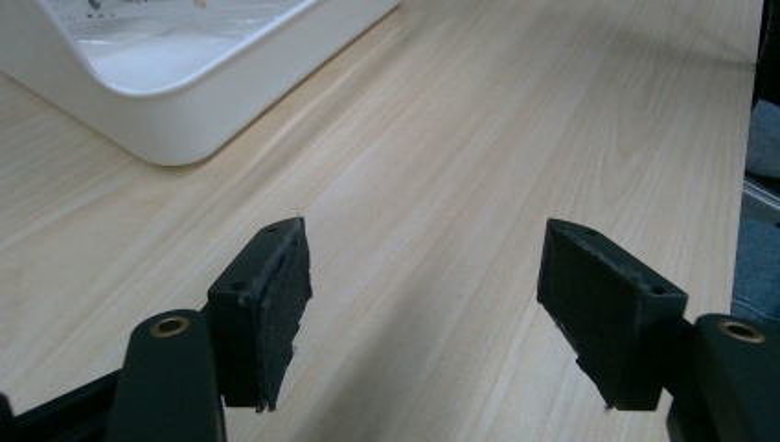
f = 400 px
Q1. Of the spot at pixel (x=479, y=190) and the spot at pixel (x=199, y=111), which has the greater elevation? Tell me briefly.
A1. The spot at pixel (x=199, y=111) is higher.

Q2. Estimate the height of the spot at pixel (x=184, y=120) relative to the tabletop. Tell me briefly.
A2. It's 3.2 cm up.

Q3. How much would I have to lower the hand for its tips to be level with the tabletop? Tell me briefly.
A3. The drop is 5.9 cm.

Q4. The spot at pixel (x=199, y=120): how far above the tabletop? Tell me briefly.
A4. It's 2.8 cm up.

